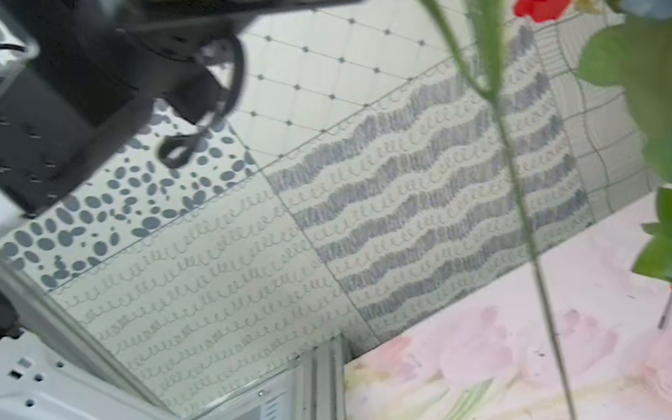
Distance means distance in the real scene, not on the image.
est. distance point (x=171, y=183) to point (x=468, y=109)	14.4 inches.
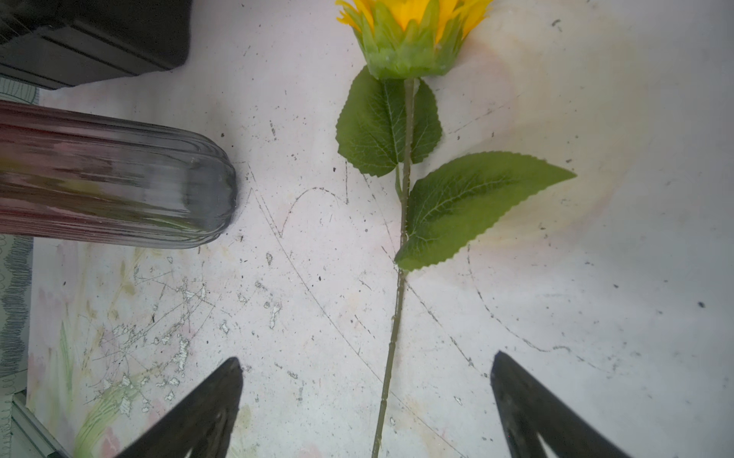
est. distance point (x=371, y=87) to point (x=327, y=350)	7.5 inches.
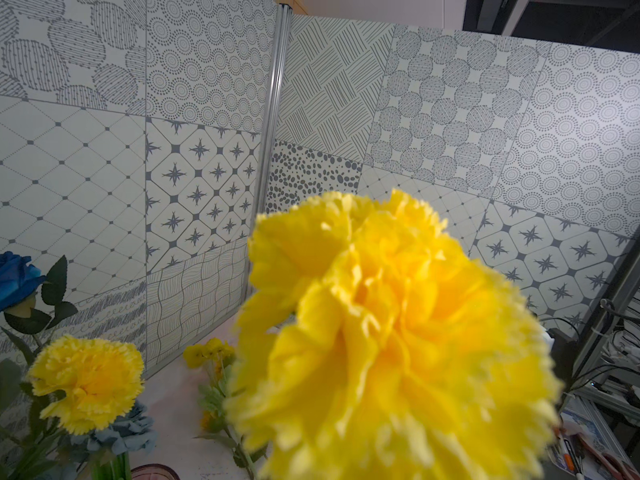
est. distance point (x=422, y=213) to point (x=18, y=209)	23.5 inches.
